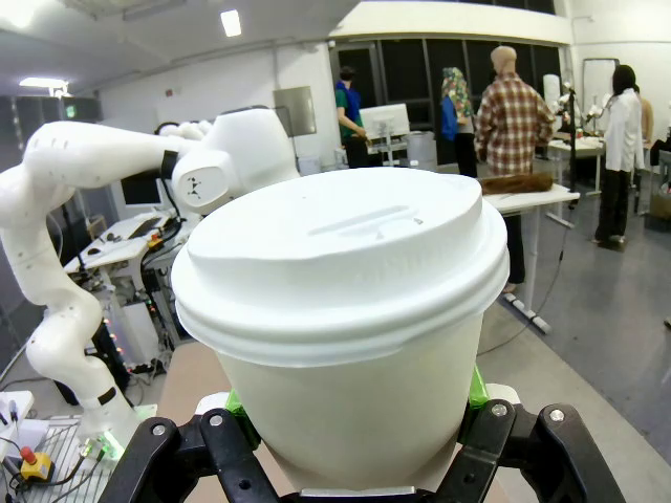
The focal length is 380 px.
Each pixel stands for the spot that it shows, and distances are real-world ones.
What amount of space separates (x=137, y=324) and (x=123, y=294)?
0.216 m

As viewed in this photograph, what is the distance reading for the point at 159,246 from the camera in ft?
7.383

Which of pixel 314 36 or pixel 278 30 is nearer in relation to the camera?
pixel 278 30

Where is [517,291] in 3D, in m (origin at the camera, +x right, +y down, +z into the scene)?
(1.306, 0.234, 2.533)

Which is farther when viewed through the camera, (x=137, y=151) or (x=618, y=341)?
(x=618, y=341)

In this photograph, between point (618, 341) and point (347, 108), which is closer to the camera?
point (618, 341)

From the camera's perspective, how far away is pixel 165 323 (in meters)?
2.273

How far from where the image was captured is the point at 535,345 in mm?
2036

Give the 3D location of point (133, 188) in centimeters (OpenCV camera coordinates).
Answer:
(-166.1, -58.5, 279.7)

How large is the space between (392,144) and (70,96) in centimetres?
480.9

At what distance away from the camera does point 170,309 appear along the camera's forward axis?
2.221 meters

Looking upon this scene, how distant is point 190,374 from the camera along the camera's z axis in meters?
0.844

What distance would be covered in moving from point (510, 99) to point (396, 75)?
445.3cm

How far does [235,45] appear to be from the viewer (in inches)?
204.19

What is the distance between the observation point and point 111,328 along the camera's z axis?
7.288ft

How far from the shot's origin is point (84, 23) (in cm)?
220.0

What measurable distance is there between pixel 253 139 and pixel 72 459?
0.940m

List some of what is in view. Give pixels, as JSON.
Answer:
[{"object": "cup", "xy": [346, 314]}]
